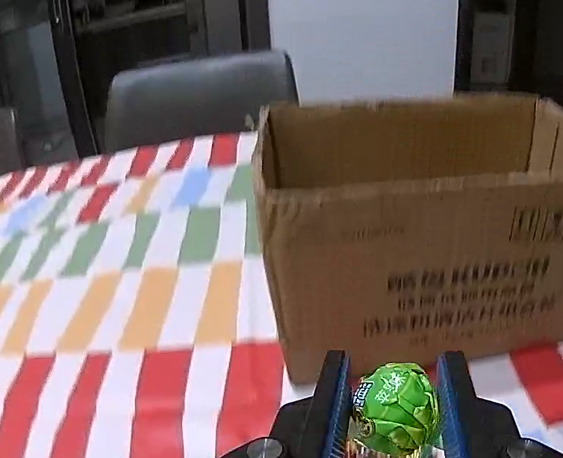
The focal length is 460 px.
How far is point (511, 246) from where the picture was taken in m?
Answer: 0.238
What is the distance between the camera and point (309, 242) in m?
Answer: 0.238
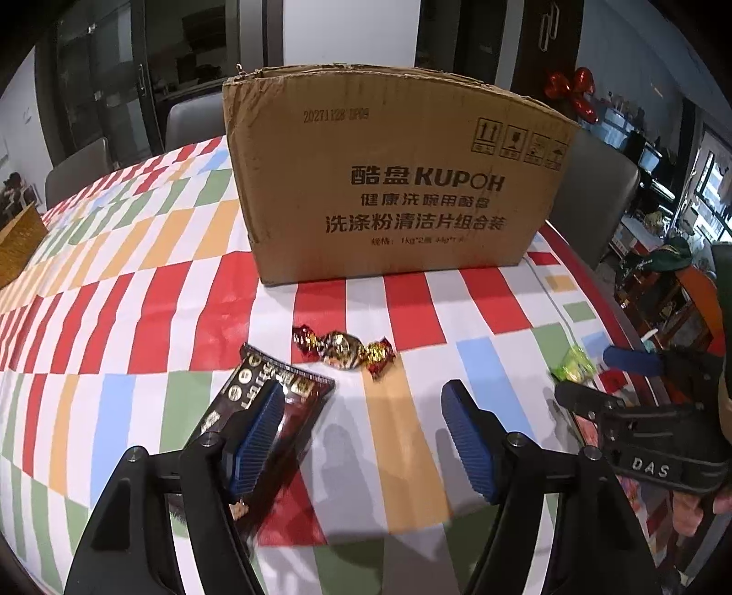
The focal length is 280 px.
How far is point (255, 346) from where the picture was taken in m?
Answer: 0.180
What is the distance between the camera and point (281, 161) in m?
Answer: 0.131
